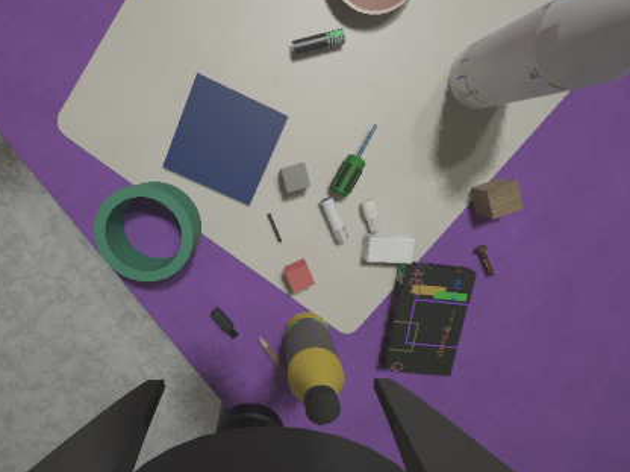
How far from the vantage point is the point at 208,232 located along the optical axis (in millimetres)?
396

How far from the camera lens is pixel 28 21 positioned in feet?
1.077

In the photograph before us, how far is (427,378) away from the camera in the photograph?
1.563 feet

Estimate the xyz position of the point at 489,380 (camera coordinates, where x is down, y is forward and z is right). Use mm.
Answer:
(185, 488, 214)

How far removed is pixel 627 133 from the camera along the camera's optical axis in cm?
43.8

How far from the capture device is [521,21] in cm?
30.2

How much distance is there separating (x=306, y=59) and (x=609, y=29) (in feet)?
0.758

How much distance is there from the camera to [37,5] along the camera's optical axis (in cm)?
32.7

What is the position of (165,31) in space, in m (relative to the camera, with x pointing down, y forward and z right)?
(-0.201, 0.348, -0.150)

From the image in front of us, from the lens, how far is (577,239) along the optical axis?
45.9 centimetres

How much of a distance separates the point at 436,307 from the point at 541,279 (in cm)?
13.5

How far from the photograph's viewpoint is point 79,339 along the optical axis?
1.006 metres
